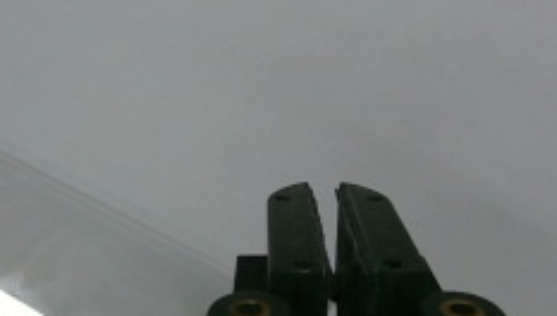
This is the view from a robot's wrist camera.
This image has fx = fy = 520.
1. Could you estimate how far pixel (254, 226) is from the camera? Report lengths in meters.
0.174 m
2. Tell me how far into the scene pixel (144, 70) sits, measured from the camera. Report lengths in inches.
8.1 in
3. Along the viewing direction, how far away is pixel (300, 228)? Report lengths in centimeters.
9.0 cm
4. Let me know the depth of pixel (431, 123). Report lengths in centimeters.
19.7 cm
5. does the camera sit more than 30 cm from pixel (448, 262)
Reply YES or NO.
NO
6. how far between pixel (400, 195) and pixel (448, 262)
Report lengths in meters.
0.028 m
